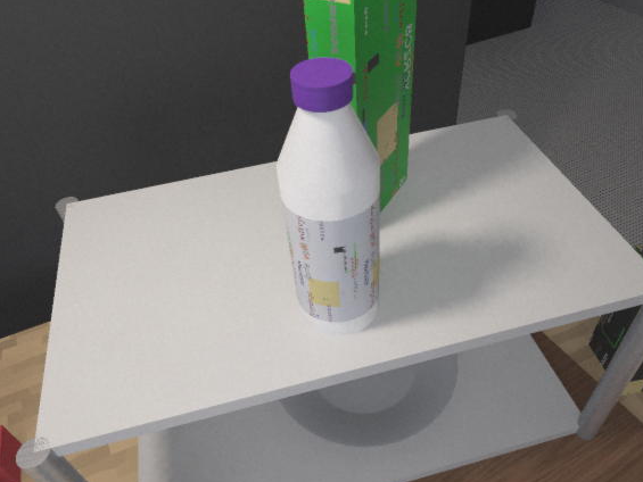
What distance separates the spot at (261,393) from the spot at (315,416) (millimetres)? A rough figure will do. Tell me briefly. About 204 millimeters.
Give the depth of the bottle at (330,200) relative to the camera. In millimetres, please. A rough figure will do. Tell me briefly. Maybe 278 millimeters.
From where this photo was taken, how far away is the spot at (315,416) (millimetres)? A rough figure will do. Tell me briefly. Maybe 521 millimeters.
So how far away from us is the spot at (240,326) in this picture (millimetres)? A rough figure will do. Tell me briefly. Somewhere near 372 millimeters.
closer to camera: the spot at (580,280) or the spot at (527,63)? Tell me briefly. The spot at (580,280) is the nearer one.
